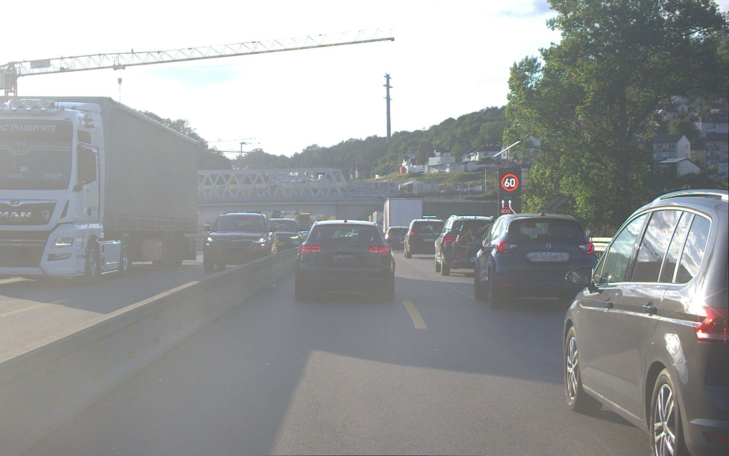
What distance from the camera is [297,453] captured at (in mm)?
8103

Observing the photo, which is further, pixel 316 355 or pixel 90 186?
pixel 90 186

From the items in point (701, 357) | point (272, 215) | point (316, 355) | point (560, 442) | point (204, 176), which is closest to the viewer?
point (701, 357)

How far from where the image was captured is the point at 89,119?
1064 inches

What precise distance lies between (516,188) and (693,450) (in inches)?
2726

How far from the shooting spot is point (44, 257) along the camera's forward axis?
1058 inches

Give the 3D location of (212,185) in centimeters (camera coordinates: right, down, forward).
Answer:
(-495, -125, 4301)

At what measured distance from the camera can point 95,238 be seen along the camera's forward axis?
88.0ft

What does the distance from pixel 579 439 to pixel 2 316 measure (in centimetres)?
1164

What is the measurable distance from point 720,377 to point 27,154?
77.7 ft

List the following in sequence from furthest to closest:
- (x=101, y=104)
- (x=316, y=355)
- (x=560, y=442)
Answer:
(x=101, y=104), (x=316, y=355), (x=560, y=442)

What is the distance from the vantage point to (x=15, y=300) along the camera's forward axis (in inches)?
854

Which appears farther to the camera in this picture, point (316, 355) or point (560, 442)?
point (316, 355)

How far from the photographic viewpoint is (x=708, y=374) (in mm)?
5965

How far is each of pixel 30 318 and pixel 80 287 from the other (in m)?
8.27

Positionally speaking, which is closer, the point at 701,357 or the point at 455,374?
the point at 701,357

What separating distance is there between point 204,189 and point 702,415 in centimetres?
3561

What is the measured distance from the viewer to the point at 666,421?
19.4 feet

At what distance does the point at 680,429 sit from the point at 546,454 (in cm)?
142

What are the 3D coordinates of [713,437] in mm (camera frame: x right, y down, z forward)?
(1679, 1015, 6213)

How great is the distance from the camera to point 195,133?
1547 inches

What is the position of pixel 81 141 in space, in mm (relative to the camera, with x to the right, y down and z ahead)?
(-5827, -1677, 26991)

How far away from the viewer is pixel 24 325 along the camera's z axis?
17.1m
